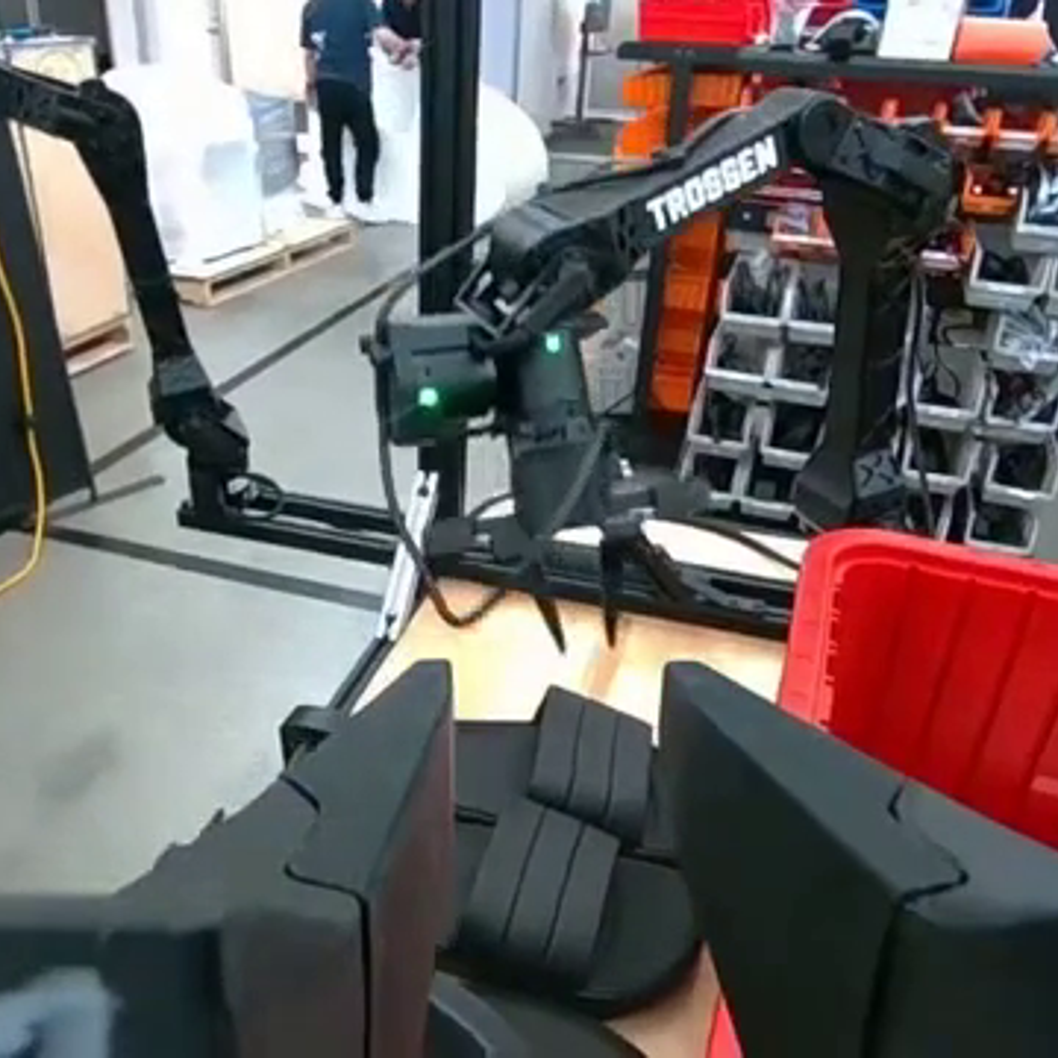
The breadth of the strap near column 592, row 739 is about 3in.
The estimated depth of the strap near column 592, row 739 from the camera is 25in.
